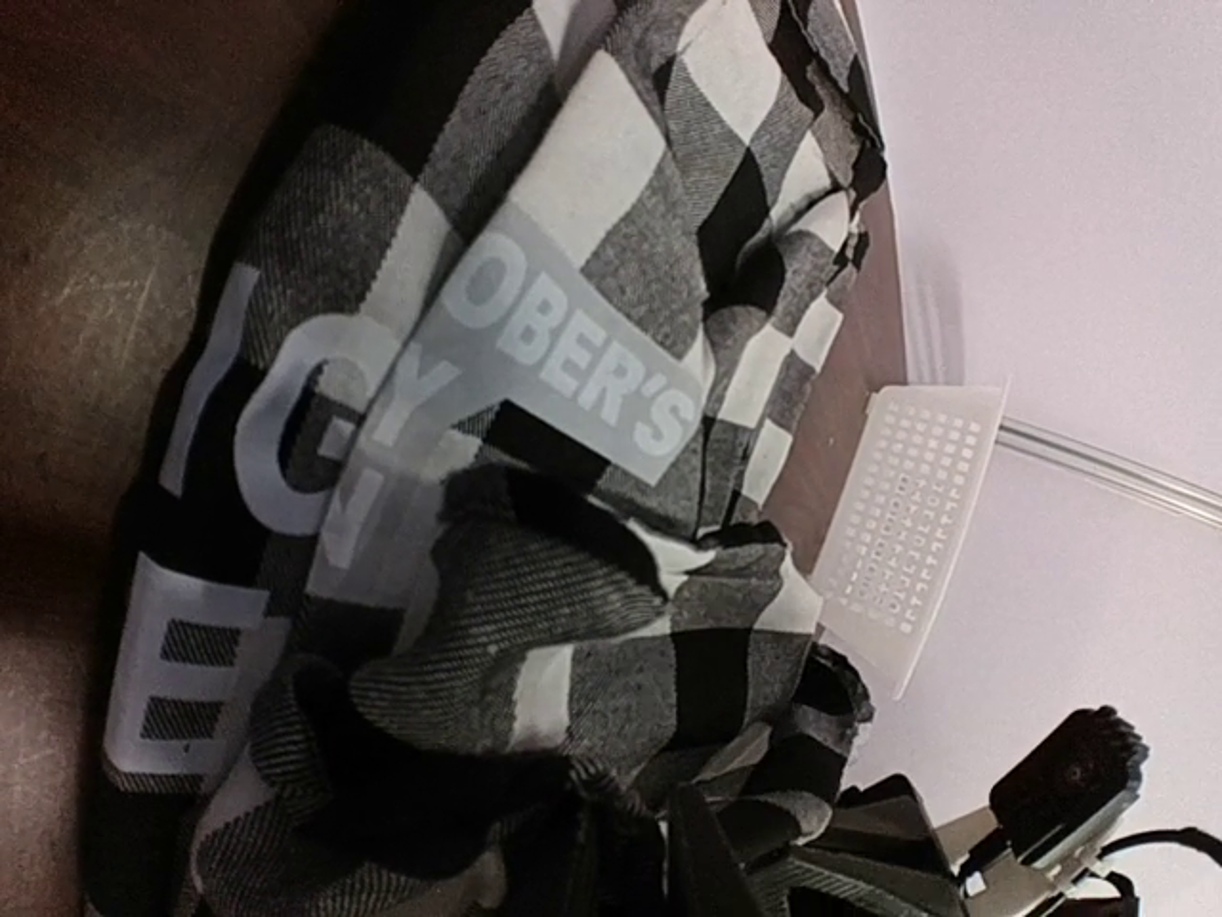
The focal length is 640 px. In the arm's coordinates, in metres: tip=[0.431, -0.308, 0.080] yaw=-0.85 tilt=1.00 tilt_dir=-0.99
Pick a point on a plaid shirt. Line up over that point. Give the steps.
Plaid shirt: at (447, 660)
Spot straight below the gripper: (357, 635)
Offset right in the picture ≈ -0.007 m (measured parallel to the ground, though from here the point appears right of the landing spot)
Offset up in the picture ≈ 0.026 m (measured parallel to the ground, though from here the point appears below the landing spot)
Picture right, in the arm's axes = (cos(yaw), sin(yaw)) = (cos(-0.85), sin(-0.85)) = (0.660, -0.751)
Picture up, in the arm's axes = (-sin(yaw), cos(yaw)) = (0.751, 0.660)
Move = offset right × picture right + offset up × picture up = -0.007 × (0.660, -0.751) + 0.026 × (0.751, 0.660) = (0.015, 0.022) m
Target = tip + move = (0.431, -0.308) + (0.015, 0.022) = (0.446, -0.286) m
Distance to move = √(0.015² + 0.022²) = 0.027 m
Lined up before moving (within 0.02 m)? 0.027 ≥ 0.02, so no
